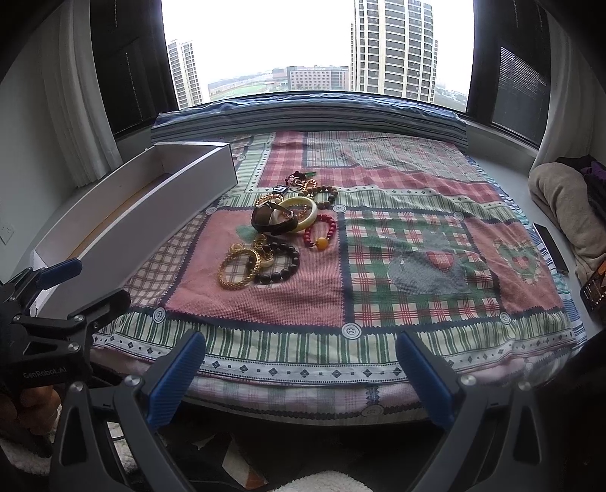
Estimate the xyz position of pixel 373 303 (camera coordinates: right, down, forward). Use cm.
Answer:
(9.3, 5.2, 28.0)

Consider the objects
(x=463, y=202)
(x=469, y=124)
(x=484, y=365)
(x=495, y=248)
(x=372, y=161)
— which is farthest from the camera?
(x=469, y=124)

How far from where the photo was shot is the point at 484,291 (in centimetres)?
26.9

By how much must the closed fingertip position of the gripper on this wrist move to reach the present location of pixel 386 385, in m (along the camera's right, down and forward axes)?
(0.091, 0.093, 0.078)

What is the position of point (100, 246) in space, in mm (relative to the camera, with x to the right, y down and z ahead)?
(-299, -23, 254)

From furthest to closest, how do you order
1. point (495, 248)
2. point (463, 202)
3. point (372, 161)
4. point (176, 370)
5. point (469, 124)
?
point (469, 124) → point (372, 161) → point (463, 202) → point (495, 248) → point (176, 370)

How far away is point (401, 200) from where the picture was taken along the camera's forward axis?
415 millimetres

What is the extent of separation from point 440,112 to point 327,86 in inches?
17.21

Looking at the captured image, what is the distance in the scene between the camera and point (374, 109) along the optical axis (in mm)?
616

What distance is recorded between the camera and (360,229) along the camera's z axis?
36.4 centimetres

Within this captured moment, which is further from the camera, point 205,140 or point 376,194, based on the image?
point 205,140

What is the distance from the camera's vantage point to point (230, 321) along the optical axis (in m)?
0.266

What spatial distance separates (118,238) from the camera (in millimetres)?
283

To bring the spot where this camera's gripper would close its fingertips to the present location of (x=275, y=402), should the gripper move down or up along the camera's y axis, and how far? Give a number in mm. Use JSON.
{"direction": "down", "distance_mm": 110}

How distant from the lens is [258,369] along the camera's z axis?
9.09 inches

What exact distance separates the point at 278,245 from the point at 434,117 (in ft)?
2.415

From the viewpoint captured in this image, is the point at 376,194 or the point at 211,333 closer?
the point at 211,333

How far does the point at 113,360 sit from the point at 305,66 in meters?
1.016

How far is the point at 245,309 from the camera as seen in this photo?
0.276 meters

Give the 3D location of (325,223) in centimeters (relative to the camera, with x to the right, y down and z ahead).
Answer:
(4.4, -6.3, 38.2)

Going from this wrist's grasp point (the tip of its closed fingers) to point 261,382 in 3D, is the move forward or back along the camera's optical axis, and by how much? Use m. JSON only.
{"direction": "forward", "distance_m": 0.092}

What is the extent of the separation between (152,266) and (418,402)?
0.426 metres

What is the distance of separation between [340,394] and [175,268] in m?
0.301

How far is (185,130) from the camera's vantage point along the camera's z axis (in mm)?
698

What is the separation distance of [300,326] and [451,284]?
220 millimetres

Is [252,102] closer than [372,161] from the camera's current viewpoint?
No

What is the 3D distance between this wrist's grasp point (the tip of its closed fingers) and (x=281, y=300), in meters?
0.159
